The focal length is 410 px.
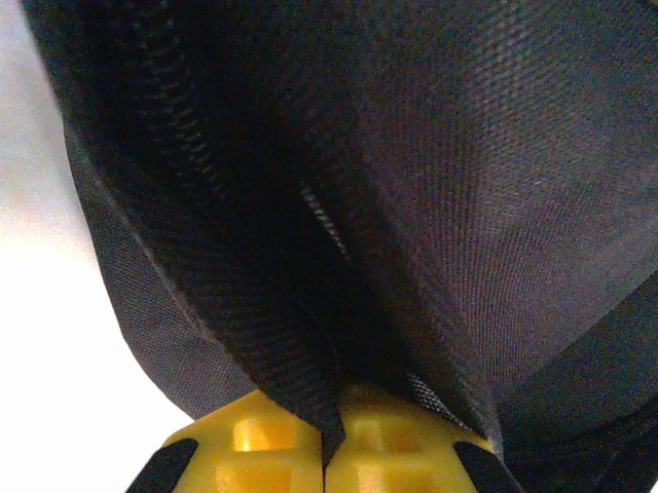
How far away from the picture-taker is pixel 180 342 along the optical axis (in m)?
0.125

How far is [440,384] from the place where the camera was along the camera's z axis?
2.98 inches

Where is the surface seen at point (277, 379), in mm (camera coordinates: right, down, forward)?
(-7, 20, 63)

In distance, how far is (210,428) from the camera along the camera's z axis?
0.221 ft

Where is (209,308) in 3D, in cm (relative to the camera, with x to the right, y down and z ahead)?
(-1.7, 0.9, 5.9)

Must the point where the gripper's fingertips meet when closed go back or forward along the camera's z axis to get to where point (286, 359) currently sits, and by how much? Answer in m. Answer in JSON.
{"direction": "back", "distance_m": 0.028}

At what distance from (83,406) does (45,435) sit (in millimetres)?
15

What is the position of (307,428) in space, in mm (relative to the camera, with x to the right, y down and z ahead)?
(-2, 30, 67)

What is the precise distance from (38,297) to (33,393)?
3.4 cm

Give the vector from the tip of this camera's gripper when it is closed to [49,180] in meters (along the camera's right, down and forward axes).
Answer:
(-0.083, -0.055, 0.027)

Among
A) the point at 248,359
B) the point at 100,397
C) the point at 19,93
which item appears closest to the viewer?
the point at 248,359

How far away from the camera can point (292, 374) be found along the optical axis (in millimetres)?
66

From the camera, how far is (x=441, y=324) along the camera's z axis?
7.1cm

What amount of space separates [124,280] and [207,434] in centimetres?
6.9

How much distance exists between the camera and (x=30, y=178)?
118mm

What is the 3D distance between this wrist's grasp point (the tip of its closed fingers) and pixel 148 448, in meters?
0.102

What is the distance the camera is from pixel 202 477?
0.182 feet

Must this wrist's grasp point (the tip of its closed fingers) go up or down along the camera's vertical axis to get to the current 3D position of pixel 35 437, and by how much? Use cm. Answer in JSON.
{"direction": "down", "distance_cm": 2.9}

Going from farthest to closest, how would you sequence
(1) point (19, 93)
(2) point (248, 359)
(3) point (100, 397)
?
1. (3) point (100, 397)
2. (1) point (19, 93)
3. (2) point (248, 359)

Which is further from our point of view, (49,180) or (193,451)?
(49,180)

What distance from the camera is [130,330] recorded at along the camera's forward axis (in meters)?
0.126

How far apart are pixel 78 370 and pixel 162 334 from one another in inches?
1.56

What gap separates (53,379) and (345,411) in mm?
113

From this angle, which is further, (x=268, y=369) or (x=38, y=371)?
(x=38, y=371)

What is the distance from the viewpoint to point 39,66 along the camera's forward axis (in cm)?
11.3

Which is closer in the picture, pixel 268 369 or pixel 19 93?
pixel 268 369
